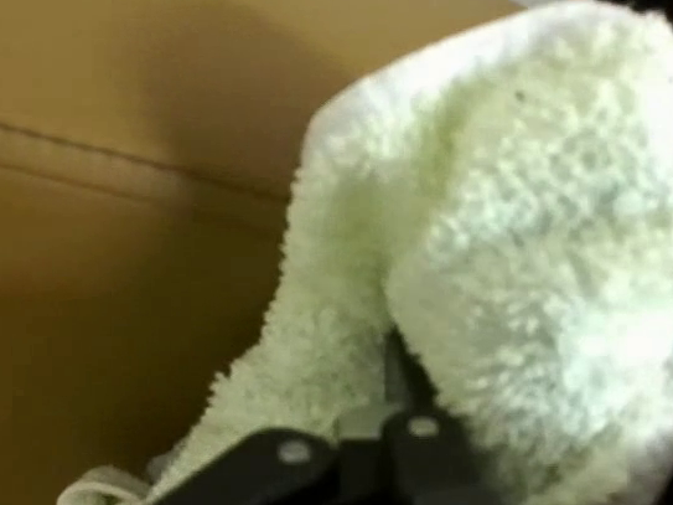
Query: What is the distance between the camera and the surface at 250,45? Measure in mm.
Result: 199 mm
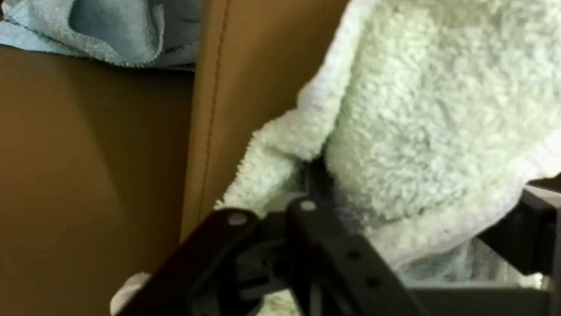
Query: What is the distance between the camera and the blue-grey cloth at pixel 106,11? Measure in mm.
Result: 368 mm
